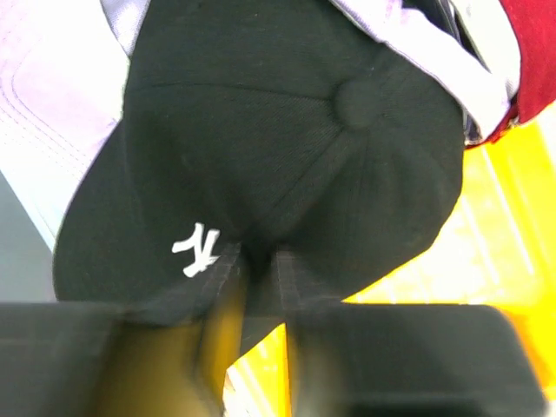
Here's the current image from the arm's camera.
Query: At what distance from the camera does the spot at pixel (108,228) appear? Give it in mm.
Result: Roughly 191 millimetres from the viewpoint.
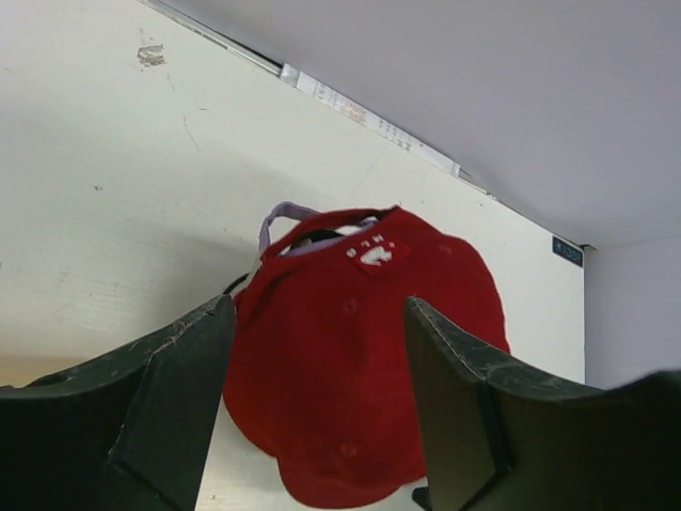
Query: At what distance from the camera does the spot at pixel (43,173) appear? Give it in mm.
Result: Roughly 351 millimetres from the viewpoint.
